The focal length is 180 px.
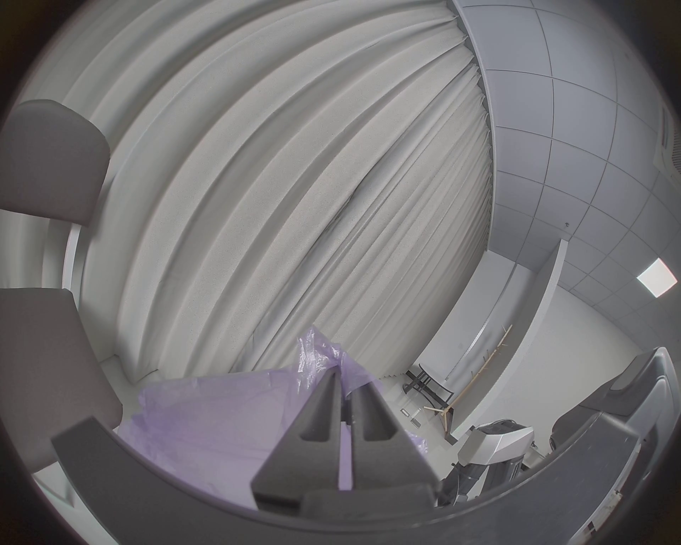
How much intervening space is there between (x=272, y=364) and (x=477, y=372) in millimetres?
2622

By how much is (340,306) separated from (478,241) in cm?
258.5

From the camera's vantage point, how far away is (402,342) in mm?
1946

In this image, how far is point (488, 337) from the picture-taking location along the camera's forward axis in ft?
8.450

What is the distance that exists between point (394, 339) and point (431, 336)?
1780 mm

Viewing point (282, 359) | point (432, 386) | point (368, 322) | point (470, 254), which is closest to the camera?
point (282, 359)

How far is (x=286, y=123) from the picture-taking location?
457mm

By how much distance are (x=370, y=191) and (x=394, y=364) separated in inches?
89.67

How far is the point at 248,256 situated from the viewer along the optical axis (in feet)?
1.817

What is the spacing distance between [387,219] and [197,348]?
3.341 ft

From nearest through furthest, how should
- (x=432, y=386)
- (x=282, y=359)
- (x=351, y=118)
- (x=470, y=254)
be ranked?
(x=351, y=118) → (x=282, y=359) → (x=470, y=254) → (x=432, y=386)

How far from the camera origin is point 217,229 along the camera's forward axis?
20.78 inches

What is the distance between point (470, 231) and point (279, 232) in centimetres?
218.6

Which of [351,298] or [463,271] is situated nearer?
[351,298]

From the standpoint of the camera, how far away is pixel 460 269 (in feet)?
7.506

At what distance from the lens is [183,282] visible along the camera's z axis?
0.503m

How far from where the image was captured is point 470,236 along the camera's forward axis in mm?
1971

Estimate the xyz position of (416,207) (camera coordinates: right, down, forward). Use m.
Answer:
(0.459, -0.401, 1.026)

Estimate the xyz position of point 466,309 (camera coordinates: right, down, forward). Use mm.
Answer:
(2339, 661, 2963)

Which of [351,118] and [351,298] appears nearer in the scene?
[351,118]

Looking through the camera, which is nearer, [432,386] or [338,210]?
[338,210]

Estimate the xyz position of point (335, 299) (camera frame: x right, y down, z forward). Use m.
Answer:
(-0.026, 0.132, 0.911)

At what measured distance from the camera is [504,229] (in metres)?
2.333
